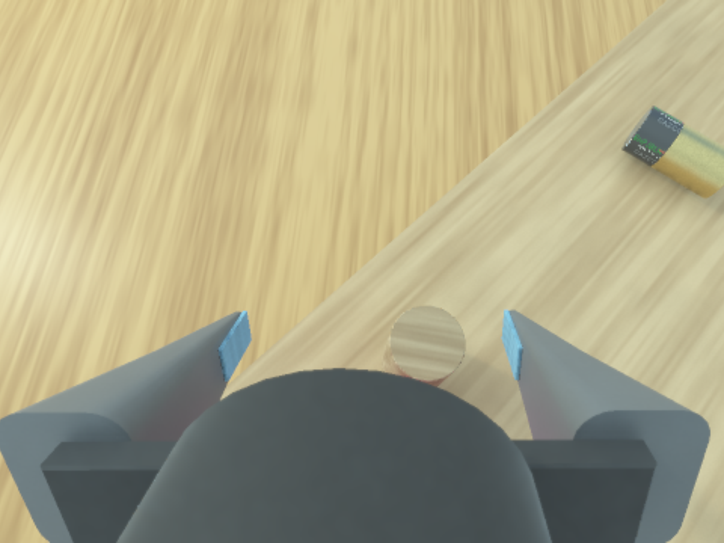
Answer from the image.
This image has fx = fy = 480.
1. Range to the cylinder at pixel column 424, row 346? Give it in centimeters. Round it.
Approximately 17 centimetres
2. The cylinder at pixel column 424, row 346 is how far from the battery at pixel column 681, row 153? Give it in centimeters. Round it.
Approximately 17 centimetres
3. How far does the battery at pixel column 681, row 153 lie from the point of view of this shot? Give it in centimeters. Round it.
Approximately 23 centimetres
